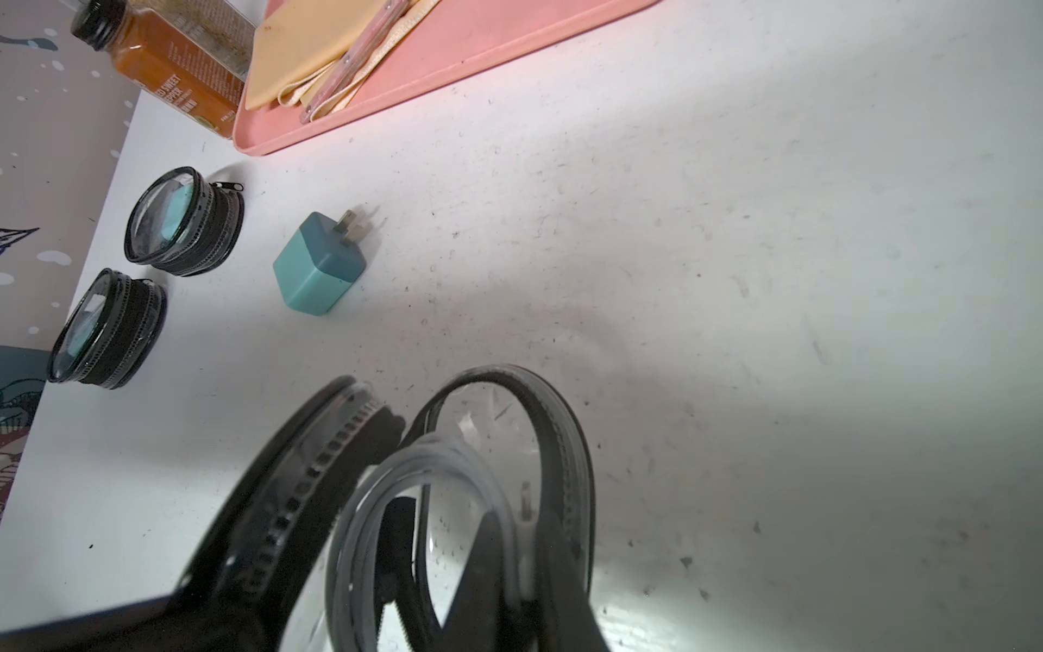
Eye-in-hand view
Can I get the width of the teal adapter?
=> 4.5 cm
How far does the teal adapter extend at its longest?
=> 7.1 cm
Depth estimate for the teal adapter, please.
=> 20.9 cm
In this picture, how far from the camera is the pink tray?
=> 23.2 cm
